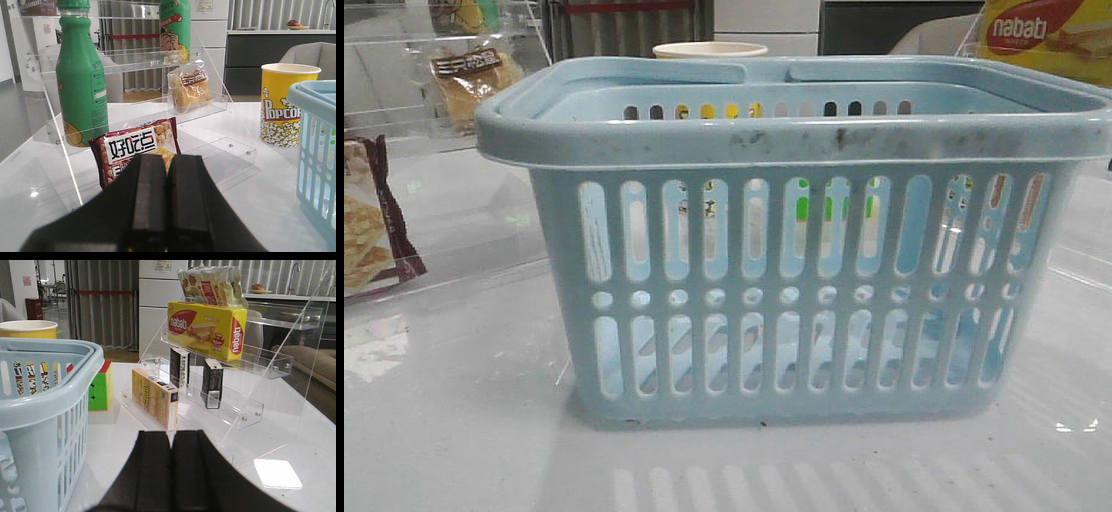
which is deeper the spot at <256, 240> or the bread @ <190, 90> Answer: The farther one is the bread @ <190, 90>.
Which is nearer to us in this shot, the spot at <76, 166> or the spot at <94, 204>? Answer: Going with the spot at <94, 204>.
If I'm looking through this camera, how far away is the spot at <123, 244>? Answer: It's 6.6 centimeters away.
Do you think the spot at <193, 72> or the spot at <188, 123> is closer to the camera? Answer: The spot at <193, 72> is the nearer one.
